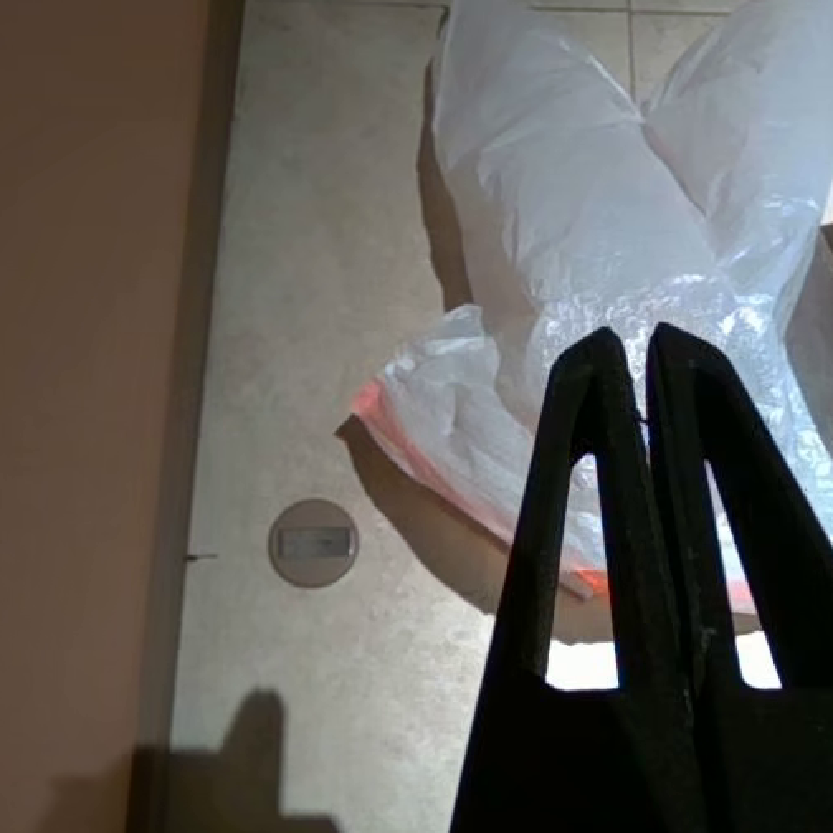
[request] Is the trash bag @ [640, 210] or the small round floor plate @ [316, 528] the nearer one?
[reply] The trash bag
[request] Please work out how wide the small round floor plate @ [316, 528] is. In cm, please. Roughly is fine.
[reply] 6 cm
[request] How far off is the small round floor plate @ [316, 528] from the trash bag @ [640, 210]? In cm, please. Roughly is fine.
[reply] 33 cm
